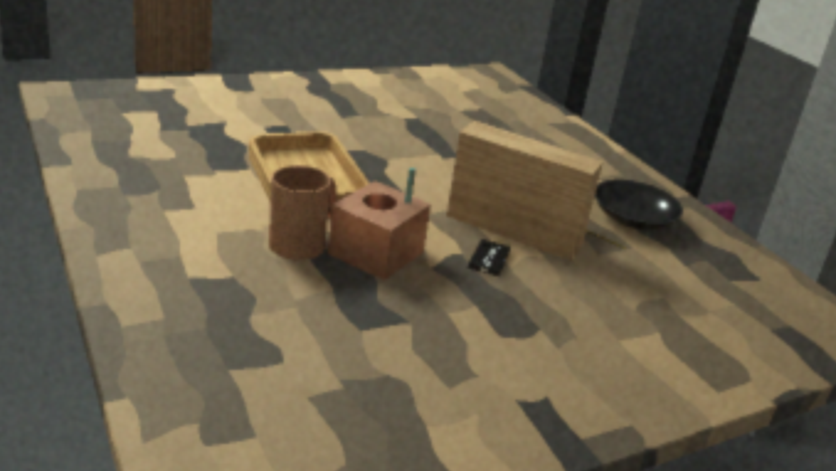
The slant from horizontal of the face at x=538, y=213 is 90 degrees.
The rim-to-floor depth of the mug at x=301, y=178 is 93 millimeters.
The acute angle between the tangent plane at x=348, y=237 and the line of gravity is 0 degrees.
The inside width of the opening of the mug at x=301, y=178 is 67 millimeters.
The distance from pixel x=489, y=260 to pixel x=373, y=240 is 165 millimeters.
